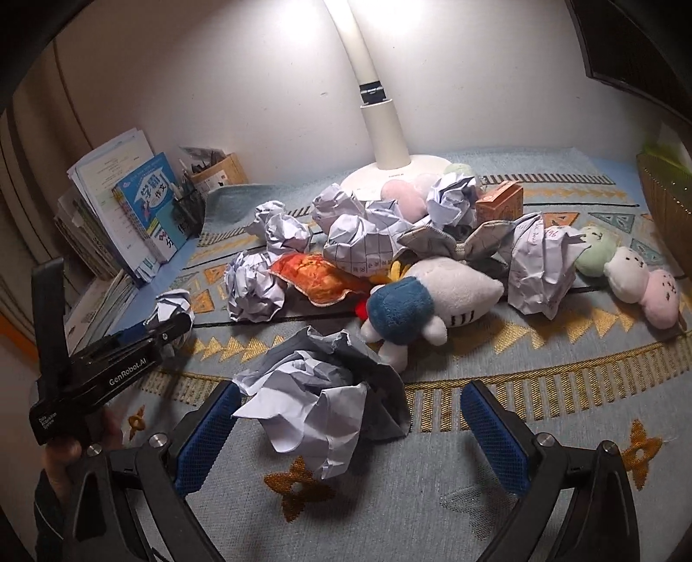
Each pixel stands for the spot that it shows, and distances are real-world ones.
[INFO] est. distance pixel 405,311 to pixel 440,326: 1 in
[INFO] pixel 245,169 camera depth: 17 in
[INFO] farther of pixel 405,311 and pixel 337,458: pixel 405,311
